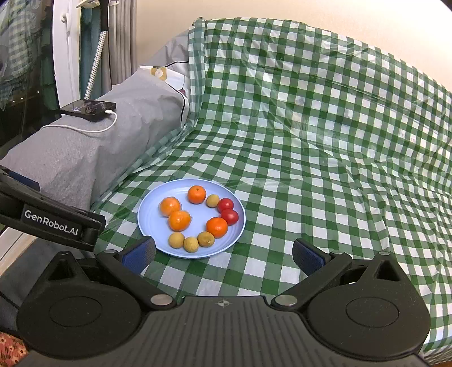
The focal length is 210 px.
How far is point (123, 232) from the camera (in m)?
0.35
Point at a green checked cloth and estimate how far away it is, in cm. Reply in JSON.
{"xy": [330, 138], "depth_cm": 65.0}
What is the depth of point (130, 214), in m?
0.38
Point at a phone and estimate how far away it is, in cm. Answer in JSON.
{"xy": [90, 110], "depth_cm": 36.4}
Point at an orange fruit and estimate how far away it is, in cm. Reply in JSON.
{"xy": [215, 226], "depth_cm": 35.6}
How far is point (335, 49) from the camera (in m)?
0.52
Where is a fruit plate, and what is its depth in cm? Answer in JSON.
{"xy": [152, 223], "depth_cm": 36.8}
